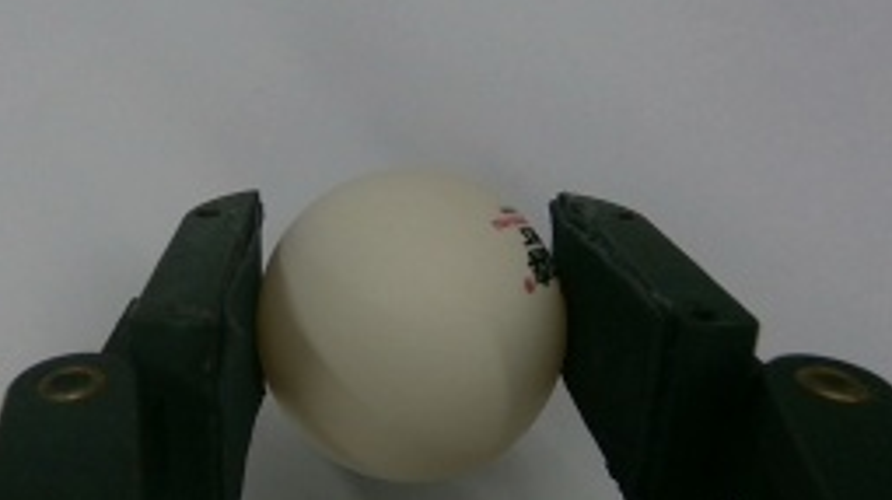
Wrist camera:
Question: Before I do anything, I need to know how wide the ping-pong ball is. [cm] Format: JSON
Answer: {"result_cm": 3.6}

Question: depth from camera for the ping-pong ball
[cm] Format: JSON
Answer: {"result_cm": 8.3}

